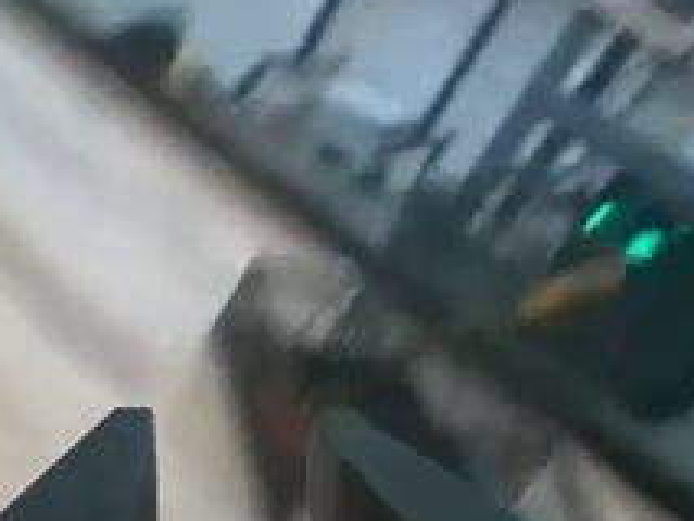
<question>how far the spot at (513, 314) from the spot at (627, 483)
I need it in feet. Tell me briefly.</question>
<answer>About 0.6 ft, straight-line.</answer>
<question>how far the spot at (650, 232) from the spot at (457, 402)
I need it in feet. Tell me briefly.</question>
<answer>About 8.4 ft, straight-line.</answer>
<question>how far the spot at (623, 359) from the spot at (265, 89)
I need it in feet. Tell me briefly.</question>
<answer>About 5.1 ft, straight-line.</answer>
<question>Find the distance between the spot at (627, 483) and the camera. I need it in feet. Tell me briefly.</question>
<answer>Estimated at 1.8 ft.</answer>
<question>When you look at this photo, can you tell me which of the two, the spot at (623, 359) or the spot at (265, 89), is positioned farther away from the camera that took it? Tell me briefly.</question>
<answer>It's the spot at (265, 89).</answer>
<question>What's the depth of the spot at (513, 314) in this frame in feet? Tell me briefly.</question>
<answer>The depth is 1.4 ft.</answer>
